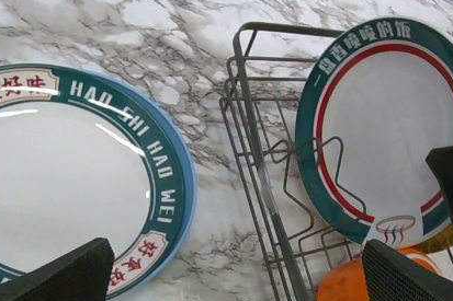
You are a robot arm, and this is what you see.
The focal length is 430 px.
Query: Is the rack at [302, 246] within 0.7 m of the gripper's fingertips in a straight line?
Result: yes
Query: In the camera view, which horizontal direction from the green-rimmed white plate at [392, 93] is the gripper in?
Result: left
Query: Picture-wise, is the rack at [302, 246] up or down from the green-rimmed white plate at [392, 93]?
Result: down
